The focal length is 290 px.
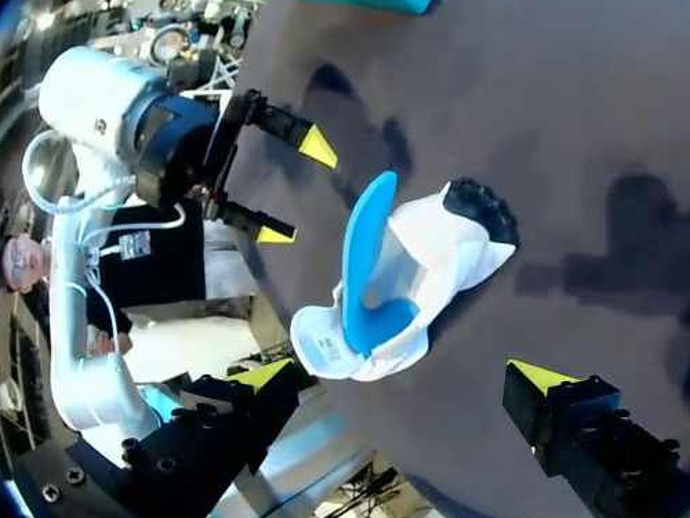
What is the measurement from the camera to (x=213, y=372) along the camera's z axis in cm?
260.1

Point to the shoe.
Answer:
[417, 272]

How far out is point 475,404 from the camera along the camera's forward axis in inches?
11.74

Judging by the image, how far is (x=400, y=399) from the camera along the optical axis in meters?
0.40

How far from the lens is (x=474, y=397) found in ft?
0.98

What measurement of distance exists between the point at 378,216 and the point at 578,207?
17.0cm

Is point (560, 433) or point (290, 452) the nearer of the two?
point (560, 433)

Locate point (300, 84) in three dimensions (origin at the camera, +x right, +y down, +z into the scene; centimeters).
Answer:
(-9.2, -30.1, 44.3)

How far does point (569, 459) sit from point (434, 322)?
0.29 meters

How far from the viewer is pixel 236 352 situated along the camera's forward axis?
2.92m

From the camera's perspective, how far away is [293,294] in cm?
58.0

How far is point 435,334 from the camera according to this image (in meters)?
0.33

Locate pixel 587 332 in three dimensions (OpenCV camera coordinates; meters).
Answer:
(0.214, 0.068, 0.189)

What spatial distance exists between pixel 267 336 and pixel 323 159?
294.3cm

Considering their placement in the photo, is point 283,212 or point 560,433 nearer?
point 560,433

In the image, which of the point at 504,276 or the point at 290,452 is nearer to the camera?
the point at 504,276

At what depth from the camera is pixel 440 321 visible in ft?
1.04

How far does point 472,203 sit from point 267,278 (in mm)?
551
